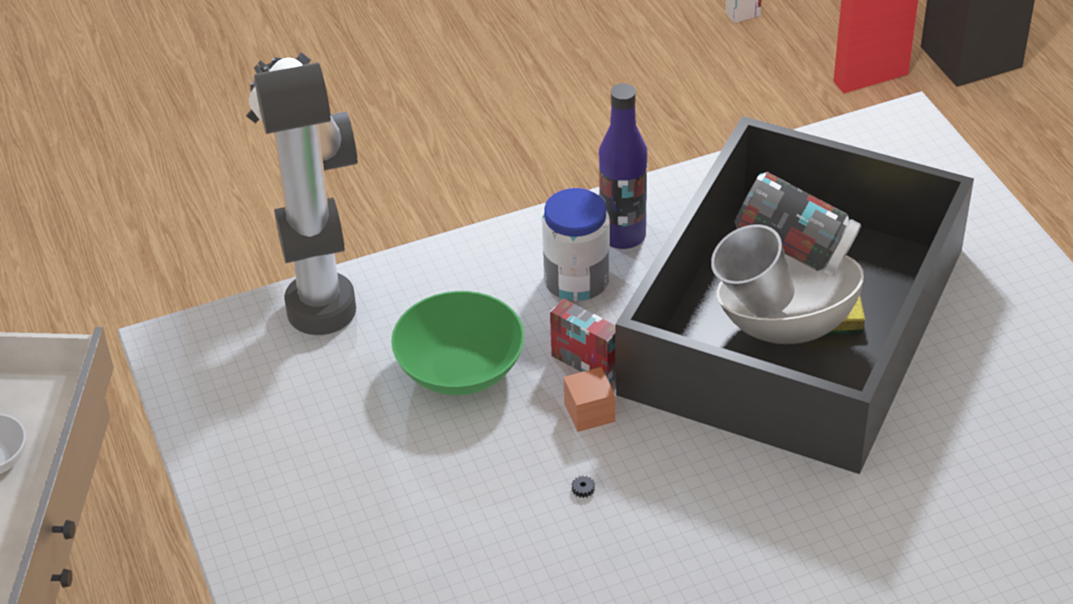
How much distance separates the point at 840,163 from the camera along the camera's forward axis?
7.945ft

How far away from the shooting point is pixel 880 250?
2.446 meters

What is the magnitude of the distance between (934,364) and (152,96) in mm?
2169

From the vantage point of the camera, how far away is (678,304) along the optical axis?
7.824ft

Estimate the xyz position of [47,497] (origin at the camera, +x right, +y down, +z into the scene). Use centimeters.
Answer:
(-67.2, 26.9, 267.5)

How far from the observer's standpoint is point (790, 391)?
2152 mm

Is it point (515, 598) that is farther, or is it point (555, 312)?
point (555, 312)

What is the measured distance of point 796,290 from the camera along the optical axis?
2.356m

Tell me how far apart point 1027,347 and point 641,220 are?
1.625 feet

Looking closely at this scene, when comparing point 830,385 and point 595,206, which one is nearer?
point 830,385

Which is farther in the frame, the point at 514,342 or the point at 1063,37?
the point at 1063,37

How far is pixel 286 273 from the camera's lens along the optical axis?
3.619m

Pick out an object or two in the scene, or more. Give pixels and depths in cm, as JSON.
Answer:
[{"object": "bottle", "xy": [624, 171], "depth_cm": 237.4}]

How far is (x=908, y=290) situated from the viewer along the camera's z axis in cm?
239.4

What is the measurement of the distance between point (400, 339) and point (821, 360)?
50.2 centimetres

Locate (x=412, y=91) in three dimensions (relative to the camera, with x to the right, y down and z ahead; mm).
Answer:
(-255, -430, 3986)

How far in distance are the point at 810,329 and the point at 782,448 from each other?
14.0 centimetres

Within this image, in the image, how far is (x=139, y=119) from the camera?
3.950m
